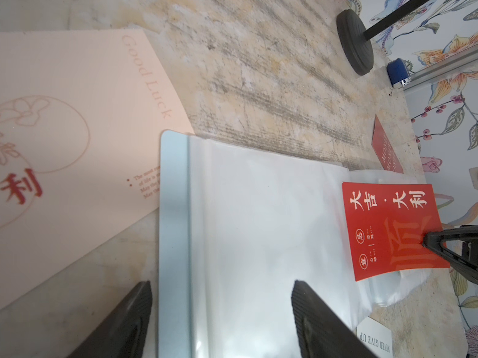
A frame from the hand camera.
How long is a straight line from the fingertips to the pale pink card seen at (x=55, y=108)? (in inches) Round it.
4 inches.
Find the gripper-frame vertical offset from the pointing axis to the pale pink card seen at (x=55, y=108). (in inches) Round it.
Up by 3 inches.
